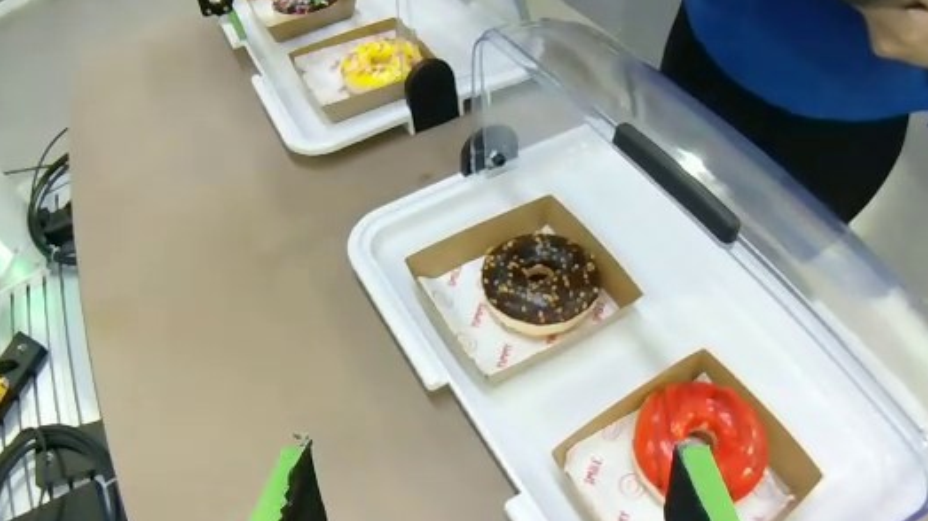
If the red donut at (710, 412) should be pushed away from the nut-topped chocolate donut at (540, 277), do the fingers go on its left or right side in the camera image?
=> left
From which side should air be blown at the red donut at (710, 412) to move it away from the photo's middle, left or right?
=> left
